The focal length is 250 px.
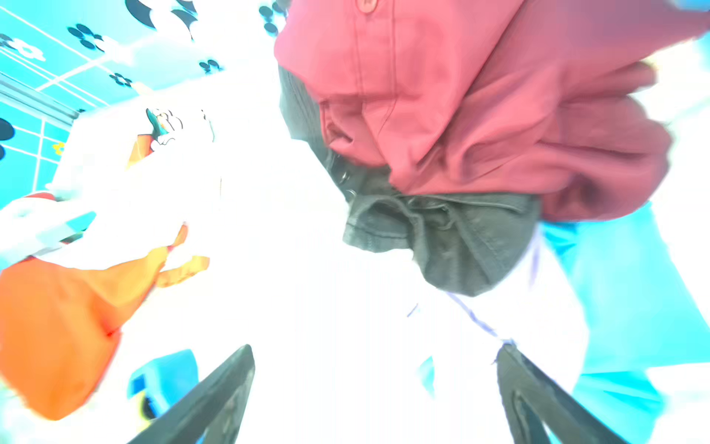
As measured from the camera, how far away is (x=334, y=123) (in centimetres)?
18.8

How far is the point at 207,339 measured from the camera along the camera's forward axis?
0.34 m

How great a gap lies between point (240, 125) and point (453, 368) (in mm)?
467

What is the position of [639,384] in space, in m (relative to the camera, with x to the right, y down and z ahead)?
(0.225, 0.135, 0.210)

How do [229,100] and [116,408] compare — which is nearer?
[116,408]

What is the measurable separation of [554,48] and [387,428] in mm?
329

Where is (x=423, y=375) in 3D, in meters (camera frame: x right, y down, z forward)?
(0.052, 0.156, 0.259)

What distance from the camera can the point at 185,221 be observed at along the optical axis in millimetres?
407

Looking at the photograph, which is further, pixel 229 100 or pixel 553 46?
pixel 229 100

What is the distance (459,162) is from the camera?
0.15 meters

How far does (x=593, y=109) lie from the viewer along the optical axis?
17.1cm

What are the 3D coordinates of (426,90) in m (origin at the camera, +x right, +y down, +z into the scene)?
(0.033, -0.074, 0.156)

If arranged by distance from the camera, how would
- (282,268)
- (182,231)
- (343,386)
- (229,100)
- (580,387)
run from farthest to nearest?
(229,100), (182,231), (282,268), (343,386), (580,387)

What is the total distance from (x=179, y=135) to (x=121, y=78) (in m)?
0.25

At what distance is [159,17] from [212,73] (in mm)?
108

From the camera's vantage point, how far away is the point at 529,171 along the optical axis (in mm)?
168

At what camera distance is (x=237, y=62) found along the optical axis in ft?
1.68

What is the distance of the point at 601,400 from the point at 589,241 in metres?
0.13

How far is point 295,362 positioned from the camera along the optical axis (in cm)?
29.8

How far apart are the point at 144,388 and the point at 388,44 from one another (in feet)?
1.40

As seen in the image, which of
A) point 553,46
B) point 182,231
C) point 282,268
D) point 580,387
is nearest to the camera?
point 553,46

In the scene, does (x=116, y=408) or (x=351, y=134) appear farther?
(x=116, y=408)

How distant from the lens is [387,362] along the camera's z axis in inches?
10.67
